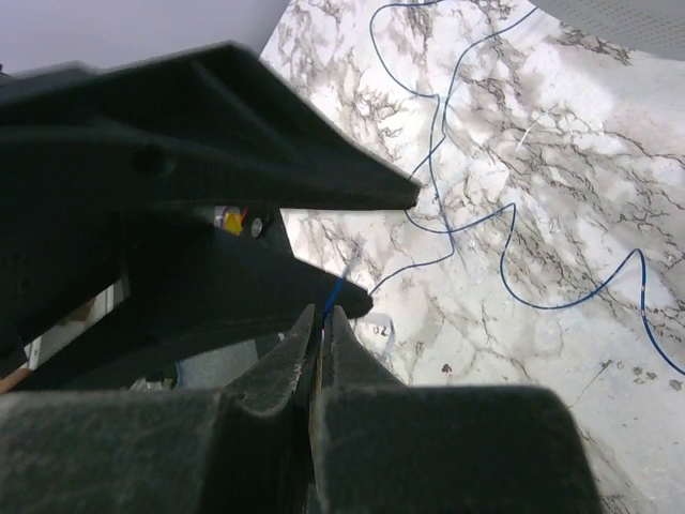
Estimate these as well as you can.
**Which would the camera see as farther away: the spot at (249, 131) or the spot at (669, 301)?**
the spot at (669, 301)

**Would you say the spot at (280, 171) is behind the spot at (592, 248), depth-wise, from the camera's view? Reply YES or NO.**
NO

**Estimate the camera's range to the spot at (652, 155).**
approx. 26.0 cm

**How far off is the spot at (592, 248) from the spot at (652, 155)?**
approx. 6.7 cm

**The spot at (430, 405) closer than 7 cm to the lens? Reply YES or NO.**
YES

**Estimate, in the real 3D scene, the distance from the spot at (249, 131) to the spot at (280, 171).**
approx. 2.0 cm

